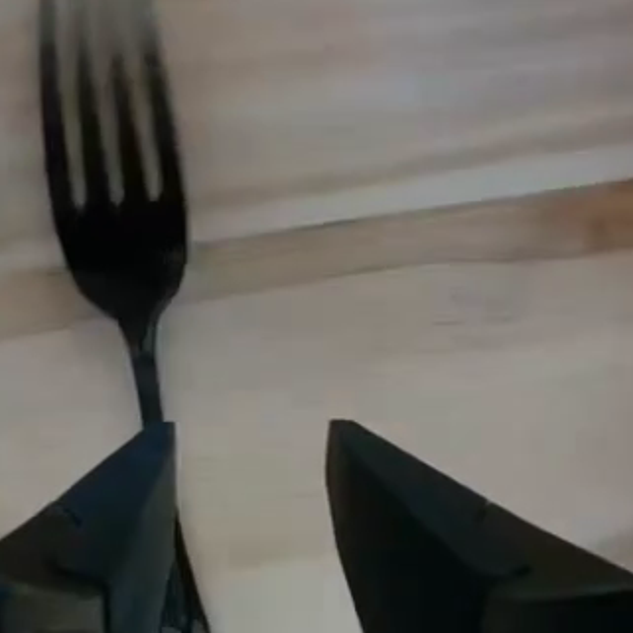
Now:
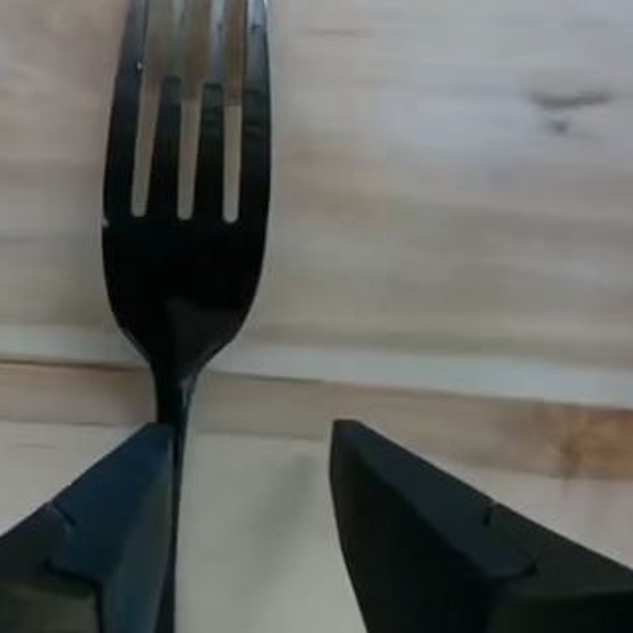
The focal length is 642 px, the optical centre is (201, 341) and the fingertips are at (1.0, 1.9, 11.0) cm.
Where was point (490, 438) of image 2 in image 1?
[520, 233]
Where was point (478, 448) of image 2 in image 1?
[509, 246]
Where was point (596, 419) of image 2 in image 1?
[616, 192]
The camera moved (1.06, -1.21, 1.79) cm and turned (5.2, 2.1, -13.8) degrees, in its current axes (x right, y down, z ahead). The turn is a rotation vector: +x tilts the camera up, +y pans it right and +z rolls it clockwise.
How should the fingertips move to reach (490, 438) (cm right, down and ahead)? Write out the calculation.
In image 1: (520, 233)
Lens distortion: small
Corrected for the turn = (520, 233) rotated by (-5.2, -2.1, 13.8) degrees = (499, 367)
Disparity in y = 367 - 438 = -71 px
Pixels from centre = 367 - 341 = 26 px
Depth = (focal length * move down - pixels from centre * move ahead) / disparity = (642 * (-1.21) - 26 * 1.79) / (-71) = (-776.82 - 46.54) / (-71) = -823.36 / (-71) = 11.6 cm
Right of the camera = (x - centre x) * depth / focal length = (490 - 201) * 11.6 / 642 = 5.2 cm
Down from the camera = (y - centre y) * depth / focal length = (438 - 341) * 11.6 / 642 = 1.8 cm
Offset = (right, down, depth) - fingertips = (5.2, 1.8, 11.6) - (1.0, 1.9, 11.0) = (4.2, -0.1, 0.6) cm
Is that point where the fingertips would close? maybe
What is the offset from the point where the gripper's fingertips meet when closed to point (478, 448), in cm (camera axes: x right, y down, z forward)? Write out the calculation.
In image 1: (509, 246)
Lens distortion: small
Corrected for the turn = (509, 246) rotated by (-5.2, -2.1, 13.8) degrees = (486, 377)
Disparity in y = 377 - 448 = -71 px
Pixels from centre = 377 - 341 = 36 px
Depth = (focal length * move down - pixels from centre * move ahead) / disparity = (642 * (-1.21) - 36 * 1.79) / (-71) = (-776.82 - 64.44) / (-71) = -841.26 / (-71) = 11.8 cm
Right of the camera = (x - centre x) * depth / focal length = (478 - 201) * 11.8 / 642 = 5.1 cm
Down from the camera = (y - centre y) * depth / focal length = (448 - 341) * 11.8 / 642 = 2.0 cm
Offset = (right, down, depth) - fingertips = (5.1, 2.0, 11.8) - (1.0, 1.9, 11.0) = (4.1, 0.1, 0.8) cm
Is that point where the fingertips would close? maybe
